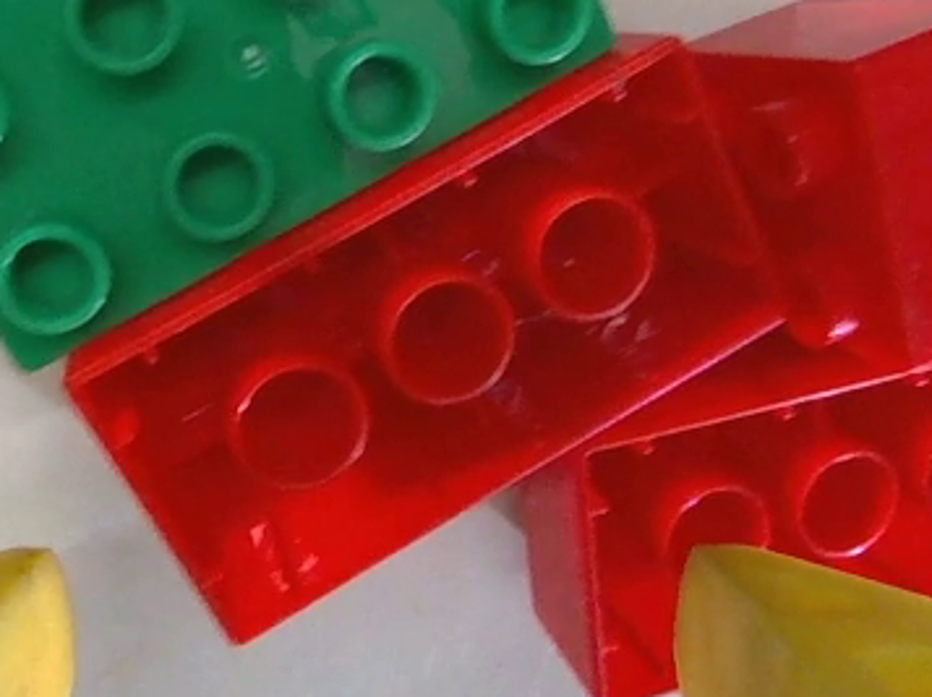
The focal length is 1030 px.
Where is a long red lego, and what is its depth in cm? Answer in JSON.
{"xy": [392, 361], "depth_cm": 9.4}
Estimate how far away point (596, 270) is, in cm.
9.8
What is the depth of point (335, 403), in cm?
9.5
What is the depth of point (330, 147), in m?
0.090
